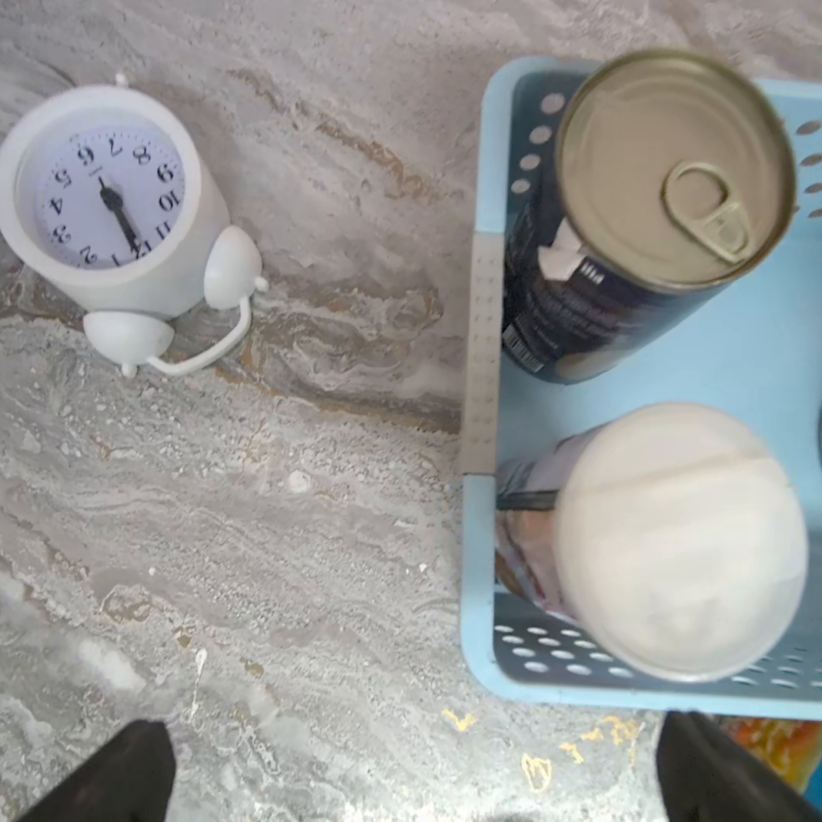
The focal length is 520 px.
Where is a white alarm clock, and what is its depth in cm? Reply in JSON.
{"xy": [107, 200], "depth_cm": 22.4}
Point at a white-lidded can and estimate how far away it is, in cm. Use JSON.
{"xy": [651, 530], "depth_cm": 12.9}
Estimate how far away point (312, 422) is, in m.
0.250
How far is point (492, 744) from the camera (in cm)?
23.7
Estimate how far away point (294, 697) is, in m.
0.234
